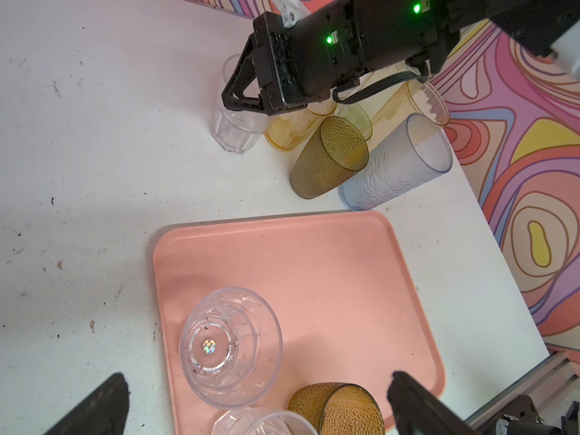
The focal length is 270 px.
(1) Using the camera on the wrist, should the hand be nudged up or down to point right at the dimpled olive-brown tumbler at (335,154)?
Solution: Up
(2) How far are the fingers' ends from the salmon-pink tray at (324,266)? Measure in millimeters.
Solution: 301 mm
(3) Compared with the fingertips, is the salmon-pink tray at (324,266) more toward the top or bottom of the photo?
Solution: Top
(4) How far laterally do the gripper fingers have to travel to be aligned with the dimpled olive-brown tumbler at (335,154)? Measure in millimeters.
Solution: Right 101 mm
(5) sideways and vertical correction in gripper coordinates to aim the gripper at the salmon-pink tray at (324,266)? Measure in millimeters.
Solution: Right 95 mm / down 119 mm
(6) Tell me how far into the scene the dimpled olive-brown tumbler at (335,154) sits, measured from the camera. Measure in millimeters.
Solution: 353 mm
